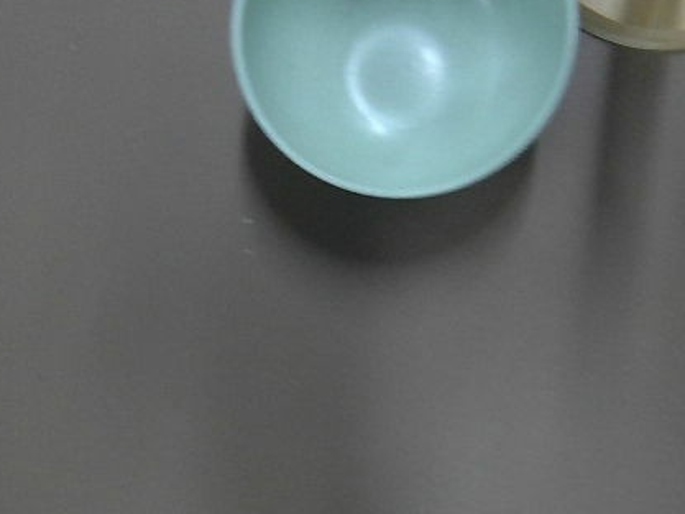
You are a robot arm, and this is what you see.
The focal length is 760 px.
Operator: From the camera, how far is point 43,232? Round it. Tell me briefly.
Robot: Looks like 14 inches.
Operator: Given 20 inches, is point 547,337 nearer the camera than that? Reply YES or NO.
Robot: YES
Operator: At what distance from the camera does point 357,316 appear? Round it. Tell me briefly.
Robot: The camera is 14 inches from point 357,316.
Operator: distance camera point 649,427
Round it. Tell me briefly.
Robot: The camera is 13 inches from point 649,427.
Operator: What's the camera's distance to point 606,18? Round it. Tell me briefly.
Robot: It's roughly 13 inches from the lens.
